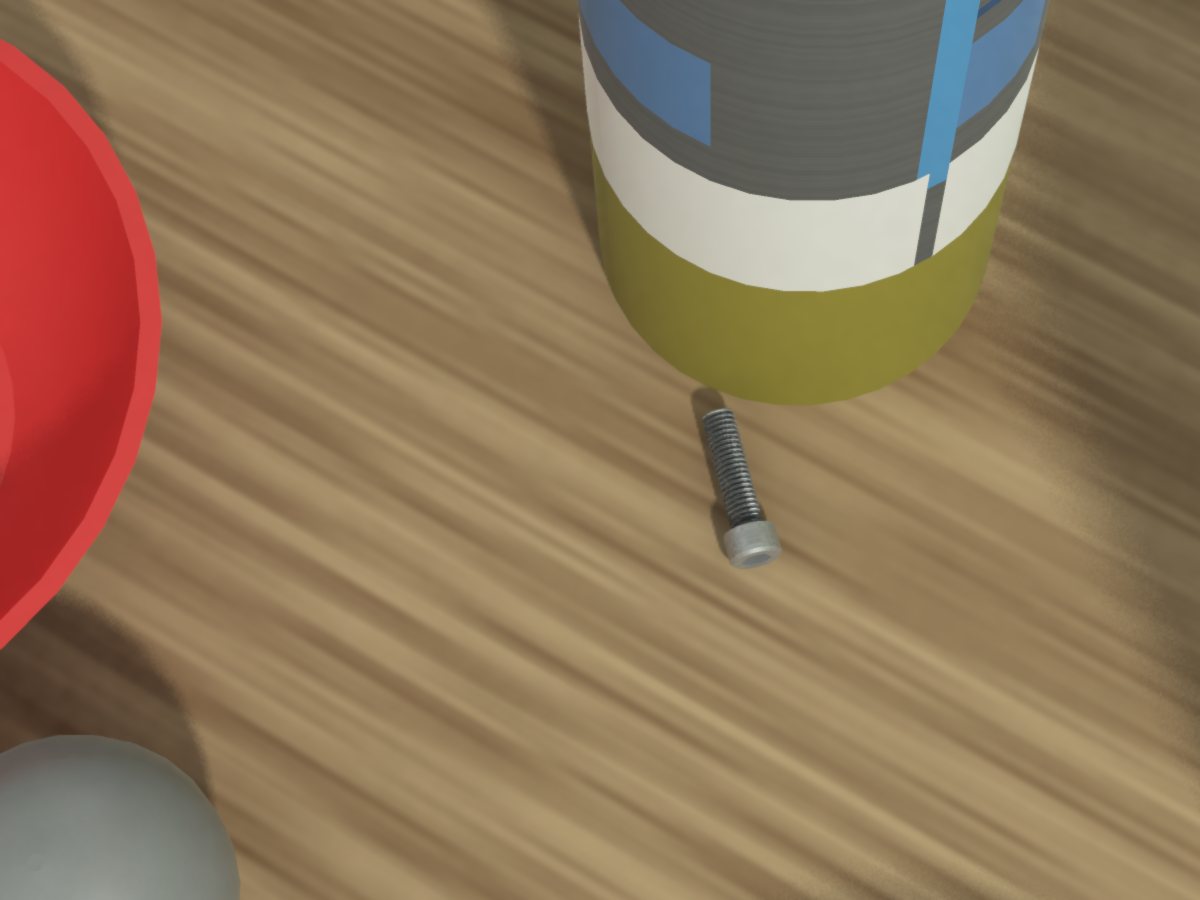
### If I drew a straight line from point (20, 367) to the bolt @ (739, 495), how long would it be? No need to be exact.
0.11 meters

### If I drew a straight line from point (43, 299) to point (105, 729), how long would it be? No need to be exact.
0.07 meters

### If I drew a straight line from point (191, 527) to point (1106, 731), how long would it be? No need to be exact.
0.14 meters

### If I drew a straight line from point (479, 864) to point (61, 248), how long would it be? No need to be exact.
0.11 meters

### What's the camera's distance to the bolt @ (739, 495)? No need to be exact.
0.37 meters

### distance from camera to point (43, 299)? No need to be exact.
0.38 meters

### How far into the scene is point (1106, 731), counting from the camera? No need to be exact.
0.36 meters

